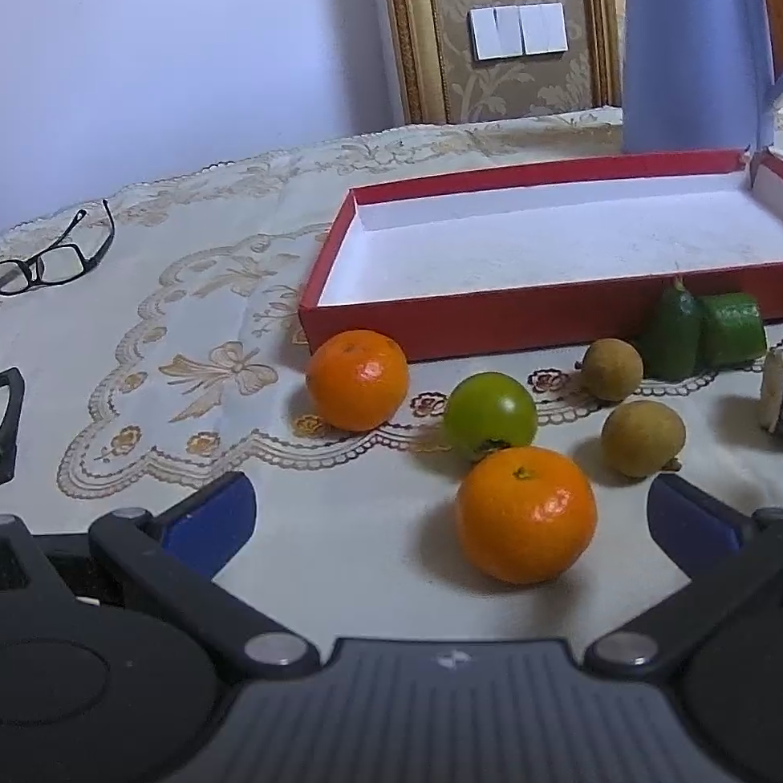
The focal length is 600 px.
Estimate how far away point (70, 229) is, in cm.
55.8
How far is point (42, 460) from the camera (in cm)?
24.7
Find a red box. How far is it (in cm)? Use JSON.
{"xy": [484, 260], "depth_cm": 36.9}
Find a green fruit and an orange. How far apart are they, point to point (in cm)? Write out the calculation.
Green fruit: at (489, 412), depth ≈ 21.0 cm
Orange: at (525, 506), depth ≈ 16.3 cm
Difference in the image plane ≈ 2.2 cm
Depth difference = 21.0 − 16.3 = 4.7 cm
Distance = √(difference in the image plane² + depth difference²) = √(2.2² + 4.7²) = 5.2 cm
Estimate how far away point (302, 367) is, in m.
0.291
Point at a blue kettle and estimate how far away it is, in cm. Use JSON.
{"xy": [699, 87], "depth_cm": 45.1}
